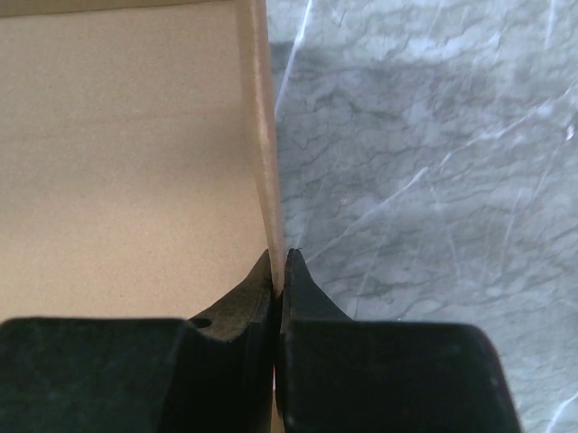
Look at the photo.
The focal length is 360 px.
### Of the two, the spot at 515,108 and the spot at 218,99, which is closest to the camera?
the spot at 218,99

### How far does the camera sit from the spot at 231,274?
6.5 in

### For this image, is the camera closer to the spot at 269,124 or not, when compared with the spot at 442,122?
yes

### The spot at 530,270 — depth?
7.8 in

